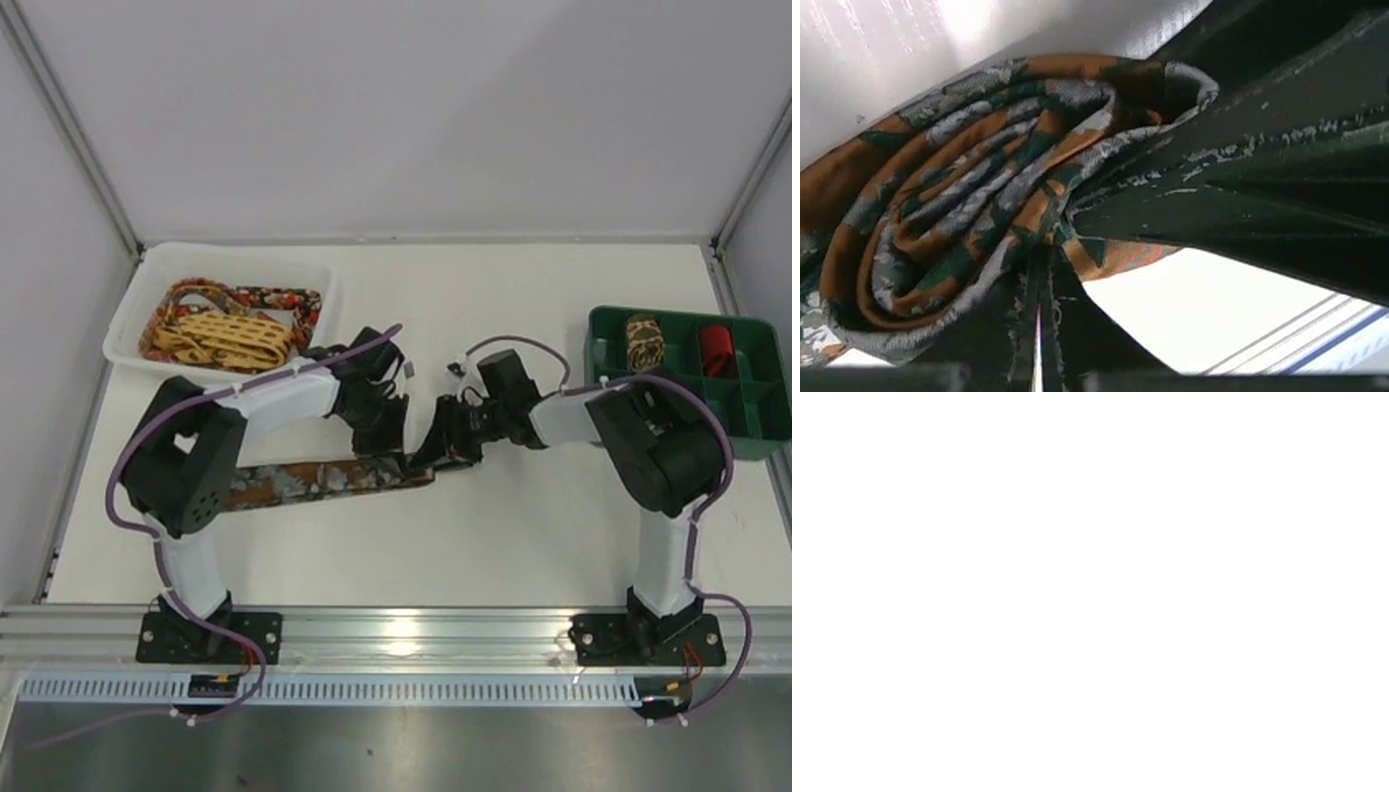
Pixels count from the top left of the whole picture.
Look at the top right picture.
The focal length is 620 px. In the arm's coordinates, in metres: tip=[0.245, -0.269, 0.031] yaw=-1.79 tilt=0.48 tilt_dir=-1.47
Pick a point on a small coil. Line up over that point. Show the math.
Small coil: at (985, 190)
Spot straight below the gripper: (1000, 196)
Offset right in the image ~ -0.012 m
Offset up in the image ~ 0.028 m
Image right, in the arm's axes = (cos(yaw), sin(yaw)) = (cos(-1.79), sin(-1.79)) = (-0.217, -0.976)
Image up, in the arm's axes = (-sin(yaw), cos(yaw)) = (0.976, -0.217)
Move = offset right * image right + offset up * image up = -0.012 * (-0.217, -0.976) + 0.028 * (0.976, -0.217) = (0.030, 0.006) m
Goal = tip + move = (0.245, -0.269) + (0.030, 0.006) = (0.275, -0.263) m
Distance to move = sqrt(0.030**2 + 0.006**2) = 0.031 m
Already lined up (within 0.02 m)? 0.031 >= 0.02, so no
